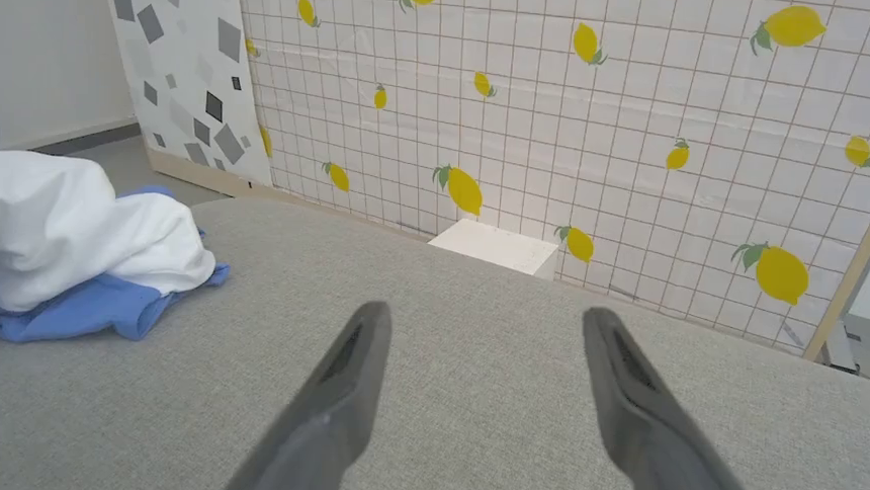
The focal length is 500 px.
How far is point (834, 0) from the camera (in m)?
0.64
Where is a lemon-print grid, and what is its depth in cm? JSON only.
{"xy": [563, 144], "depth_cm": 90.2}
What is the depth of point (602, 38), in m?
0.80
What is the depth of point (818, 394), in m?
0.34
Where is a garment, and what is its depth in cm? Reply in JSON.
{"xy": [33, 257], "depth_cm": 32.3}
